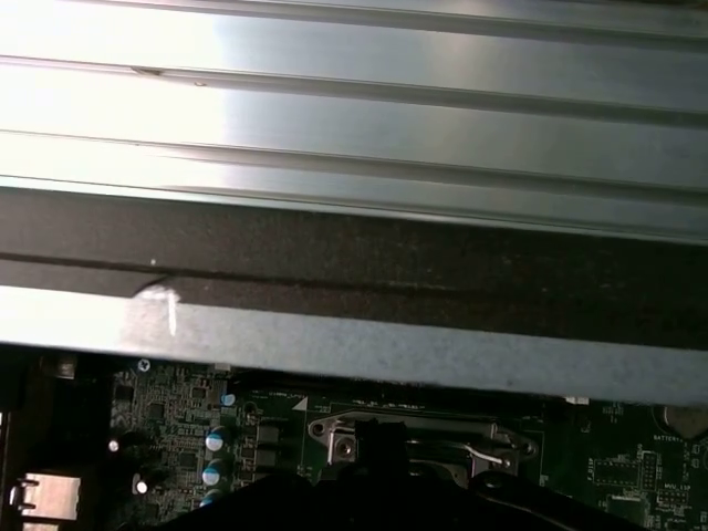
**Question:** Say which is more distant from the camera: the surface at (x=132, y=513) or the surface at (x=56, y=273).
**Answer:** surface at (x=132, y=513)

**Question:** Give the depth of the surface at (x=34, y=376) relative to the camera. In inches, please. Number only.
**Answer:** 6.9

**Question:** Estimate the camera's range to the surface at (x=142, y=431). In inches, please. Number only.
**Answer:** 7.8

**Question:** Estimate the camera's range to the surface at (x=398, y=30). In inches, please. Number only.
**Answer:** 8.9

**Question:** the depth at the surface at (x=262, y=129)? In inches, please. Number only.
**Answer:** 9.0

